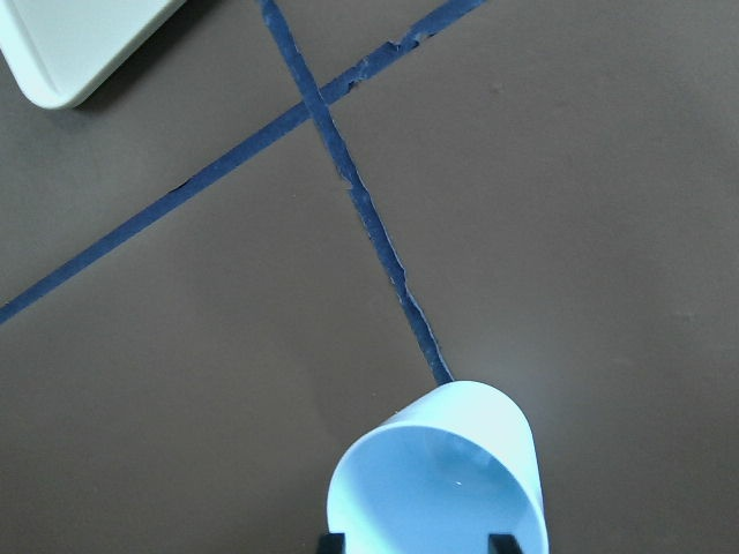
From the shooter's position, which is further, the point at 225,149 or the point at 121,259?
the point at 121,259

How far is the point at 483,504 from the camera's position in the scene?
0.239m

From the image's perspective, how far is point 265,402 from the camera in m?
0.300

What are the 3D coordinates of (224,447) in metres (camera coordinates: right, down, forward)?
(-0.086, 0.101, 0.315)

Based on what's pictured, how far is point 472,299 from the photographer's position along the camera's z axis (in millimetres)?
252

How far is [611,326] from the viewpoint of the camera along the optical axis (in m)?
0.232

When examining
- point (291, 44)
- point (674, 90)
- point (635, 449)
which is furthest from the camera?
point (291, 44)

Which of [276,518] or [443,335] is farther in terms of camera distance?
[276,518]

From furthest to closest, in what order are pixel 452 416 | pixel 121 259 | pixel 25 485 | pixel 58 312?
pixel 25 485, pixel 58 312, pixel 121 259, pixel 452 416

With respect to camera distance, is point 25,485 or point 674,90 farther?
point 25,485

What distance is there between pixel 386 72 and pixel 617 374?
174mm

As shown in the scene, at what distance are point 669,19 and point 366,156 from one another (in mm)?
138

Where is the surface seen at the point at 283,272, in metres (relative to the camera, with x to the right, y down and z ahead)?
(-0.047, -0.001, 0.287)

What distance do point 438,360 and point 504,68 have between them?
5.43 inches

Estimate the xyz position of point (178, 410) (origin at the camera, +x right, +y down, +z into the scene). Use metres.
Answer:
(-0.117, 0.082, 0.324)

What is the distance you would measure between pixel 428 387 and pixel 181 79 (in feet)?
0.702

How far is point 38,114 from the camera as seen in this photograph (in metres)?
0.337

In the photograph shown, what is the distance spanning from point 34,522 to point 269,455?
21.6 cm

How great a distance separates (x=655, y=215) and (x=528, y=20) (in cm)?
9.9

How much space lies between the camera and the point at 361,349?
0.275m

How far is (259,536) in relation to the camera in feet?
1.026

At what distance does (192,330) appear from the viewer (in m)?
0.313

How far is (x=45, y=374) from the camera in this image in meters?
0.361
